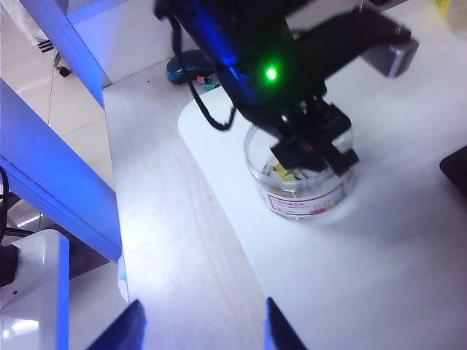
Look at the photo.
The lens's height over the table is 296 millimetres.
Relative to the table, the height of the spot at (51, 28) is 86 millimetres.
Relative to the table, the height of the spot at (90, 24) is 67 millimetres.
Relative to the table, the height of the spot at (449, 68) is 0 millimetres.
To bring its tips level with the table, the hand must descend 203 millimetres.
